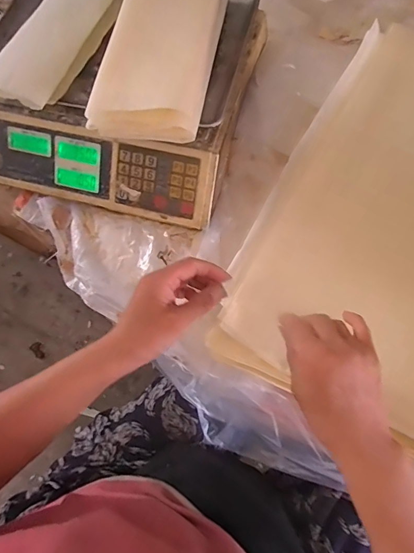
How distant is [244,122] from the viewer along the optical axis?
0.52 m

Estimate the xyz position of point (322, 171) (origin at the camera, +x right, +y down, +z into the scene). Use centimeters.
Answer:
(15.1, -13.8, 48.3)

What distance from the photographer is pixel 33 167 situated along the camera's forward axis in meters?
0.51

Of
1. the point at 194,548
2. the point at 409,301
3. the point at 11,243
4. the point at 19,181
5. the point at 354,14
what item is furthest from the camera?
the point at 11,243

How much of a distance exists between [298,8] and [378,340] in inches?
20.98

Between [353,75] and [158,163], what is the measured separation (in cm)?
29.7

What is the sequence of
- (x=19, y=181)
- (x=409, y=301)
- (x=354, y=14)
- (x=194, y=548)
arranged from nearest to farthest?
(x=194, y=548), (x=409, y=301), (x=19, y=181), (x=354, y=14)

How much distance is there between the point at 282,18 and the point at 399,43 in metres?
0.18

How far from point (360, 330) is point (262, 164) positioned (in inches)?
10.34

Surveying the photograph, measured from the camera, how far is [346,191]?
48.4cm

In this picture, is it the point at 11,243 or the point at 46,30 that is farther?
the point at 11,243

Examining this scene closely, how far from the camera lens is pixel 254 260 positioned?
459 millimetres

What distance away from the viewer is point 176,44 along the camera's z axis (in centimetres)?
39.1

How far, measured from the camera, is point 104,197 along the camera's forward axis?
0.50 metres

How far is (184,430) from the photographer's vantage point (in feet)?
1.60

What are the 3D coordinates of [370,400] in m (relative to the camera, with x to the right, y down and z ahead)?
(0.129, 0.096, 0.302)

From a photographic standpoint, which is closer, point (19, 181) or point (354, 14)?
point (19, 181)

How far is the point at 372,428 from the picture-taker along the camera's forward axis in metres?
0.30

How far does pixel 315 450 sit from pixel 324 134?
14.92 inches

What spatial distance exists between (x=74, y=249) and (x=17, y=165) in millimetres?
143

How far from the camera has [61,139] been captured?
485mm

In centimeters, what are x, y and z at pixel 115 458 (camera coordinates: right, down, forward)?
(-11.0, 21.7, 48.0)

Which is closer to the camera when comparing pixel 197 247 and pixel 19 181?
pixel 197 247
